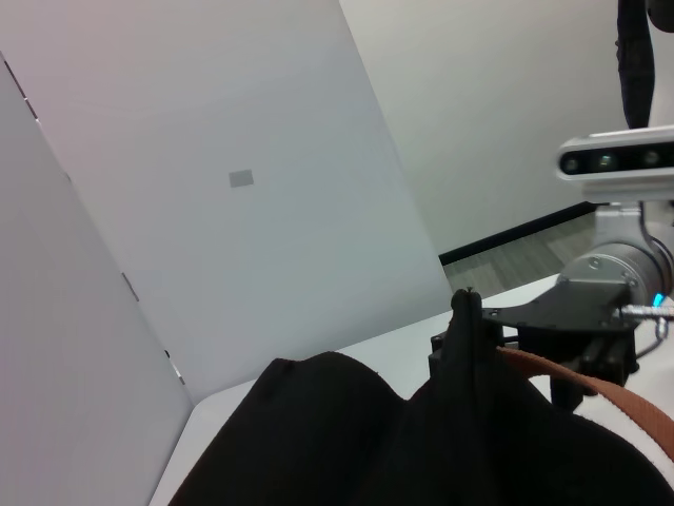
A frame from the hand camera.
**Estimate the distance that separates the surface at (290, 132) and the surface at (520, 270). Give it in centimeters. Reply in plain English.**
I'd say 211.9 cm.

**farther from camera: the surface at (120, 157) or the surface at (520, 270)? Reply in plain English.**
Looks like the surface at (520, 270).

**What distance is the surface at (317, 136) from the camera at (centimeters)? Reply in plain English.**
The depth is 81.9 cm.

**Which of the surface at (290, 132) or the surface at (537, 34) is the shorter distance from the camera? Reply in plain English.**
The closer one is the surface at (290, 132).

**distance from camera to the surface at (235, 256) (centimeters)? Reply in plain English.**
The depth is 87.0 cm.

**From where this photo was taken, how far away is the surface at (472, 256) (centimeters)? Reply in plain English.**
Approximately 302.9 cm.

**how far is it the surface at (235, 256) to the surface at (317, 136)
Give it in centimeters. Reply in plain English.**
Close to 19.7 cm.

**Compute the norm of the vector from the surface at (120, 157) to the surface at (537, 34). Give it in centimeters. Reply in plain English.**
Best guess: 203.8 cm.

